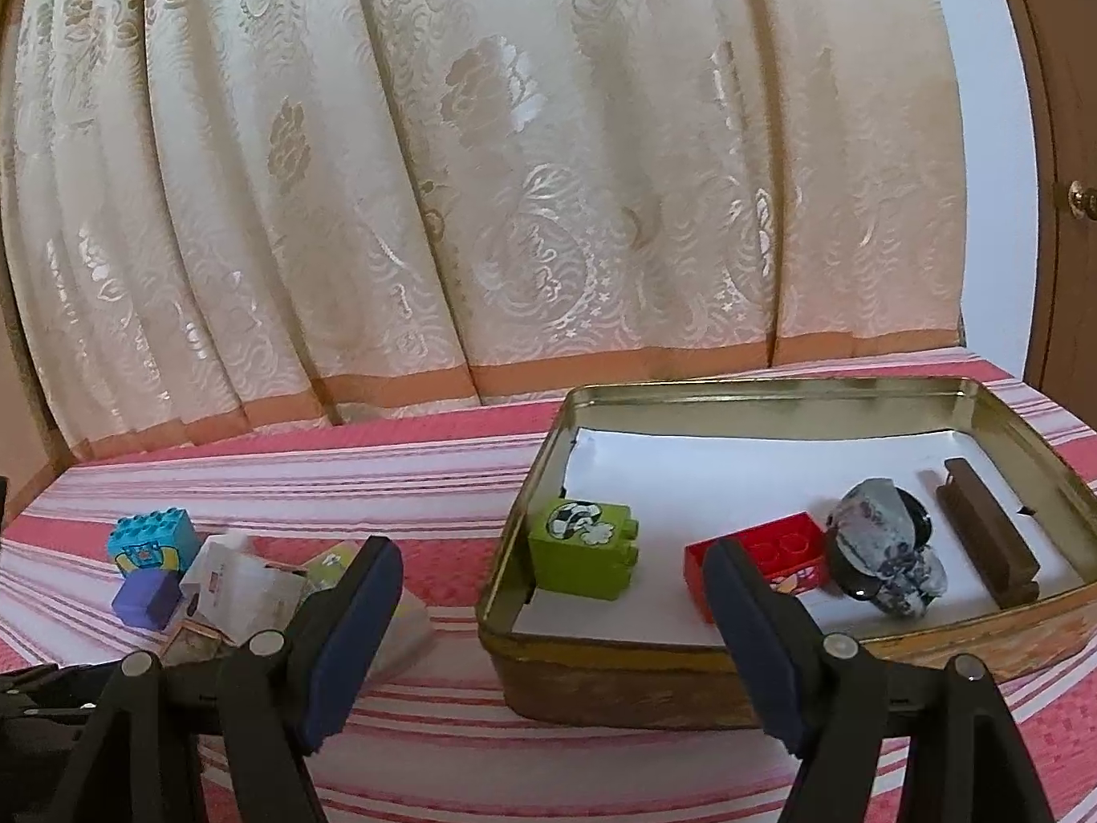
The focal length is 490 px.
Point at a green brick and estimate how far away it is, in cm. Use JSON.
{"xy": [586, 547], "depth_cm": 19.9}
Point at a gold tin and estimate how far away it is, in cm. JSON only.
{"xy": [706, 679], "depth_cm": 13.1}
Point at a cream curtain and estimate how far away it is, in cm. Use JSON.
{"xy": [465, 141], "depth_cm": 34.0}
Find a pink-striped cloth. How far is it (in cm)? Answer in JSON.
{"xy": [546, 784], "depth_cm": 13.7}
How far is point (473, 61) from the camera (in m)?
0.30
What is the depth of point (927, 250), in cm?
36.2
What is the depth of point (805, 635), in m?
0.07
